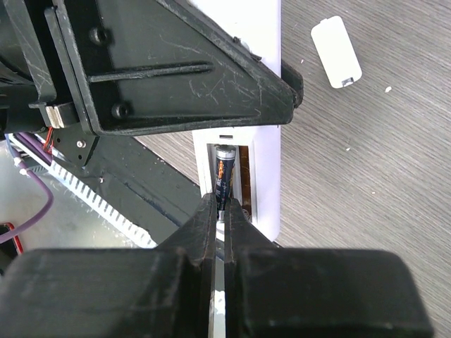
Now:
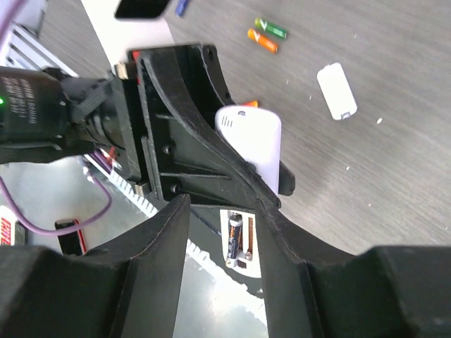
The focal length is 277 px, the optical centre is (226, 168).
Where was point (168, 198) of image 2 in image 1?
moved
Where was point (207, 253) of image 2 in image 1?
hidden
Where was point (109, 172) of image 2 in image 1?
[49, 164]
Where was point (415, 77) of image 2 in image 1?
[435, 31]
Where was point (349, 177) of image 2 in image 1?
[349, 160]
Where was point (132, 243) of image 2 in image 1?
on the gripper
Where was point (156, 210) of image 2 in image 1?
[112, 208]
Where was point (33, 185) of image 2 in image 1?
out of view
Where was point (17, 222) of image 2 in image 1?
out of view
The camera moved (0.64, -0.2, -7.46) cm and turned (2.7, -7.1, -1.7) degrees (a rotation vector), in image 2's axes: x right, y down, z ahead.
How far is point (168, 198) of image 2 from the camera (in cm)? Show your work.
In image 1: it moved, so can't triangulate
Estimated depth ≈ 19.4 cm
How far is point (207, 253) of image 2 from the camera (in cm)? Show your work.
In image 1: hidden, so can't triangulate
Estimated depth ≈ 43.1 cm
